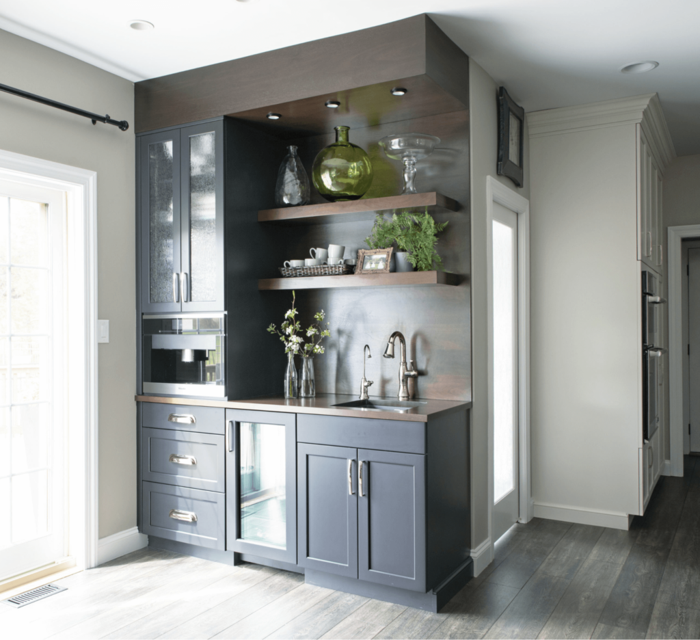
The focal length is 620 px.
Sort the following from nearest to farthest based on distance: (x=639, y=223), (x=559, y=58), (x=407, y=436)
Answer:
1. (x=407, y=436)
2. (x=559, y=58)
3. (x=639, y=223)

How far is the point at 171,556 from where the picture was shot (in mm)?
3350

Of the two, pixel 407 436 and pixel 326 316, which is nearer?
pixel 407 436

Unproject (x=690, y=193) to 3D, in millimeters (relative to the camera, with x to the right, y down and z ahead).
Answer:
(2808, -1041, 5098)

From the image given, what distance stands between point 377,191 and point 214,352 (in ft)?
4.10

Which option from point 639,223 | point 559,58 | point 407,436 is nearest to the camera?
point 407,436

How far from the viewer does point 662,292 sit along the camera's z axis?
4.93 m

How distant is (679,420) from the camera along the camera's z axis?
5055mm

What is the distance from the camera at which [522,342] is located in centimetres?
391

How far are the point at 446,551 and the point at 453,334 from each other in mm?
1044

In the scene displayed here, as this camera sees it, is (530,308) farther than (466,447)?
Yes

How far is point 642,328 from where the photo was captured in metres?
3.76

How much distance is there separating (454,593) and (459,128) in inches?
88.9

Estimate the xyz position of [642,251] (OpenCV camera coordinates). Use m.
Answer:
(1.82, -0.42, 3.83)

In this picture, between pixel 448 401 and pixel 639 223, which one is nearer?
pixel 448 401

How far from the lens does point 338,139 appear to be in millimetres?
3320

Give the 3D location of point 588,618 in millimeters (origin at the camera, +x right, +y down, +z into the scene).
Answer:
(1006, 1260, 2607)

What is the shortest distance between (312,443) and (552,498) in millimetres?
1895

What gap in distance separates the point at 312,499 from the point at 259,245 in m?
1.42

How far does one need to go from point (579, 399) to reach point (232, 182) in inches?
98.3

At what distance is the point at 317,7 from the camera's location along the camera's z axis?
2.61 meters

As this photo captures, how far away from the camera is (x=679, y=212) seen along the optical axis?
16.8 feet

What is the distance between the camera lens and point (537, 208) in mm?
4051
